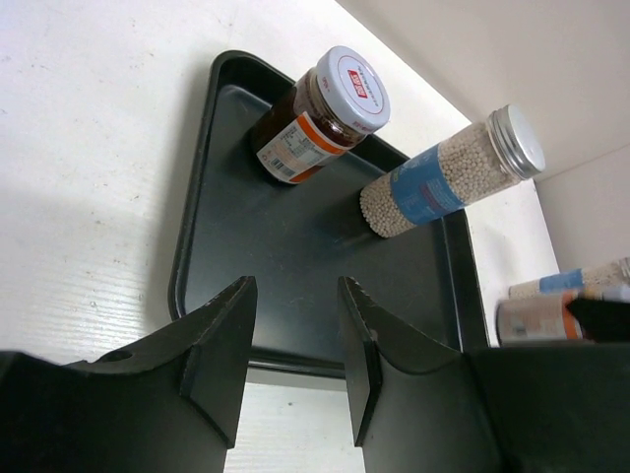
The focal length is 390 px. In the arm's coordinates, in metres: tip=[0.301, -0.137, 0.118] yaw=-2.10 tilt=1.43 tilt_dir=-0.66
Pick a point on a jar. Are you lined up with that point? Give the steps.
Jar: at (338, 103)
Where the gripper would land if lowered straight down: (179, 337)
Error right in the image ~ 0.037 m
Error up in the image ~ 0.134 m
Image right, in the arm's axes = (cos(yaw), sin(yaw)) = (cos(-2.10), sin(-2.10)) = (-0.505, -0.863)
Image up, in the arm's axes = (-sin(yaw), cos(yaw)) = (0.863, -0.505)
Move = error right * image right + error up * image up = 0.037 * (-0.505, -0.863) + 0.134 * (0.863, -0.505) = (0.097, -0.100) m
Target = tip + move = (0.301, -0.137) + (0.097, -0.100) = (0.398, -0.237) m
Distance to move = sqrt(0.097**2 + (-0.100)**2) = 0.139 m
Lined up (within 0.02 m)? 0.139 >= 0.02, so no
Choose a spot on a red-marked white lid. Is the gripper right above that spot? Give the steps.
Red-marked white lid: at (350, 88)
Where the gripper would land if lowered straight down: (179, 337)
Error right in the image ~ 0.044 m
Error up in the image ~ 0.149 m
Image right, in the arm's axes = (cos(yaw), sin(yaw)) = (cos(-2.10), sin(-2.10)) = (-0.505, -0.863)
Image up, in the arm's axes = (-sin(yaw), cos(yaw)) = (0.863, -0.505)
Move = error right * image right + error up * image up = 0.044 * (-0.505, -0.863) + 0.149 * (0.863, -0.505) = (0.106, -0.113) m
Target = tip + move = (0.301, -0.137) + (0.106, -0.113) = (0.407, -0.250) m
Distance to move = sqrt(0.106**2 + (-0.113)**2) = 0.155 m
Lined up (within 0.02 m)? 0.155 >= 0.02, so no
